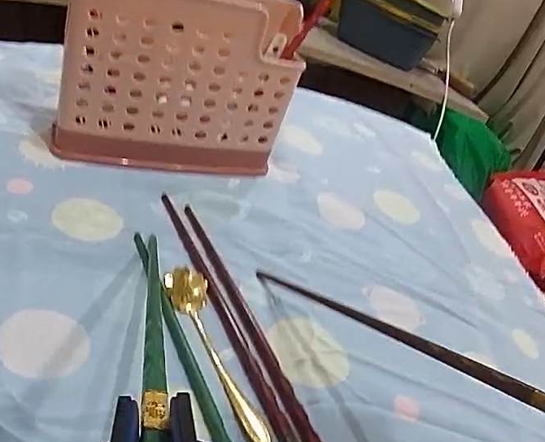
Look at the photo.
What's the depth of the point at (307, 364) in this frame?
It's 28.3 centimeters away.
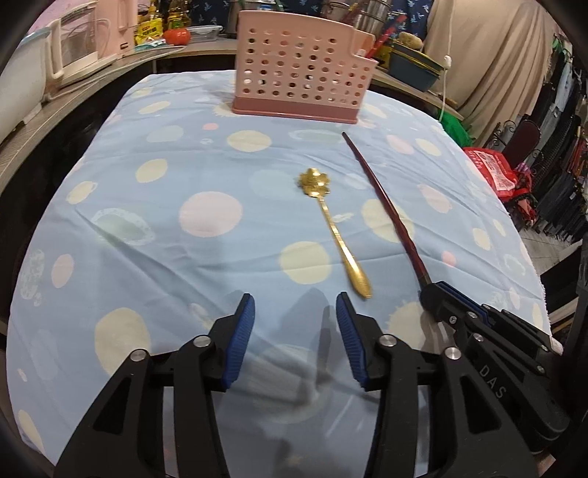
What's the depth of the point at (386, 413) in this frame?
It's 4.4 centimeters away.
